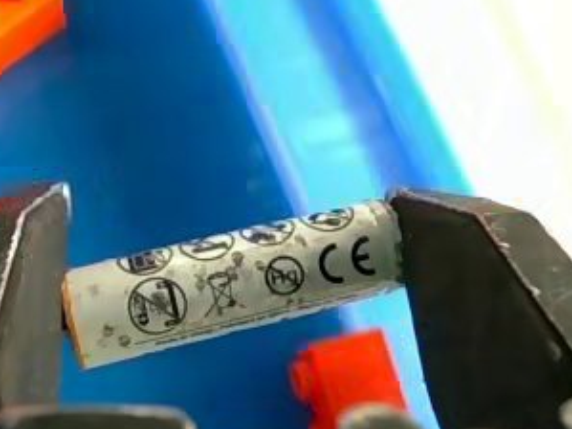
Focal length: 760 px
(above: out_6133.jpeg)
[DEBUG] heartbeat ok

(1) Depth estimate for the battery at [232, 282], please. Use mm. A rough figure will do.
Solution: 101 mm from the camera.
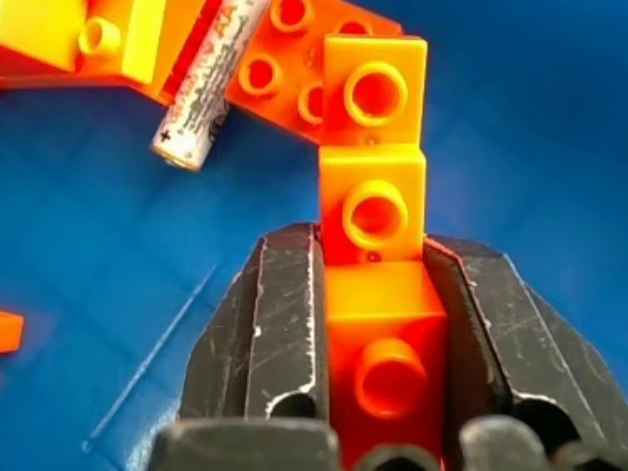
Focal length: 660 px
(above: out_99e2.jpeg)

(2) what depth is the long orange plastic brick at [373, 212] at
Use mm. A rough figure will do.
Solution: 105 mm or so.
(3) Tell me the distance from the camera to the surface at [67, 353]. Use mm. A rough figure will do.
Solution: Looks like 169 mm.
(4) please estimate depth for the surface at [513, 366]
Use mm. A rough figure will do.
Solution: About 70 mm from the camera.
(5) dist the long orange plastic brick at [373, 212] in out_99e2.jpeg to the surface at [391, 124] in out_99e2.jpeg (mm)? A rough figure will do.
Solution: Estimated: 16 mm.
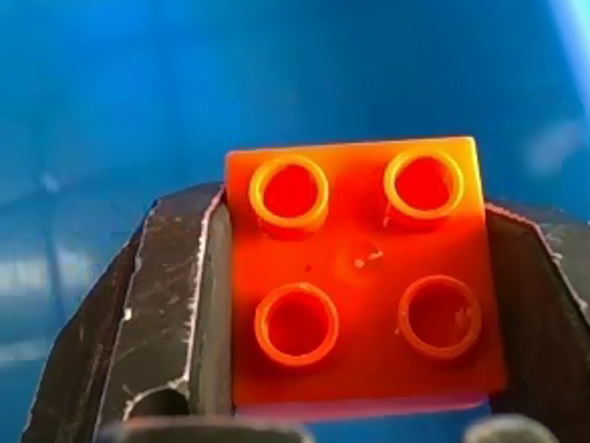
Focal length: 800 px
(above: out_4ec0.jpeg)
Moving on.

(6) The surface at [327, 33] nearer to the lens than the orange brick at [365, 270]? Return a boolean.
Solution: false
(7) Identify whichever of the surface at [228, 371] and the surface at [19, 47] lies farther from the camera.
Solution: The surface at [19, 47] is farther.
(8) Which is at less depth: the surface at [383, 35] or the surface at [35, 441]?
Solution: The surface at [35, 441] is closer to the camera.
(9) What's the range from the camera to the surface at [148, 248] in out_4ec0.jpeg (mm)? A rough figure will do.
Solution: About 82 mm.
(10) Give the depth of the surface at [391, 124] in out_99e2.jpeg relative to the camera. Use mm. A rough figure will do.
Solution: I'd estimate 111 mm.
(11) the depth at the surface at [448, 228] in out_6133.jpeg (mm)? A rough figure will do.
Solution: 95 mm.
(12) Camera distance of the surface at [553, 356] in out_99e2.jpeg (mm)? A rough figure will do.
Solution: Roughly 71 mm from the viewpoint.
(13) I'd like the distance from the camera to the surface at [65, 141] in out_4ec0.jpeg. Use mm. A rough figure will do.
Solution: About 137 mm from the camera.
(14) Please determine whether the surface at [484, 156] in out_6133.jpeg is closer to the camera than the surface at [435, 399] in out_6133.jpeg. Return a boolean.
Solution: false
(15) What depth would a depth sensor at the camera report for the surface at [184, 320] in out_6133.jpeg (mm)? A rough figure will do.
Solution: Estimated at 101 mm.
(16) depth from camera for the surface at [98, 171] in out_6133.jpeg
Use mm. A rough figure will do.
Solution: I'd say 192 mm.
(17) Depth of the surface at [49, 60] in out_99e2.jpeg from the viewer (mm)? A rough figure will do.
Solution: Depth: 146 mm.
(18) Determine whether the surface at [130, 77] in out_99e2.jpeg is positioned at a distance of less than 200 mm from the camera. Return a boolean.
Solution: true
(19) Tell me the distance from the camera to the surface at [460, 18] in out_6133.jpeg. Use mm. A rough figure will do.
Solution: 221 mm.
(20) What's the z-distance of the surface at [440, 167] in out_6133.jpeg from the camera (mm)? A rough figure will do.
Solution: About 143 mm from the camera.
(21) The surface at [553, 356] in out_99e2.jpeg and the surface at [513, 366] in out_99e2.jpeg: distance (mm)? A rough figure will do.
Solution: I get 5 mm.
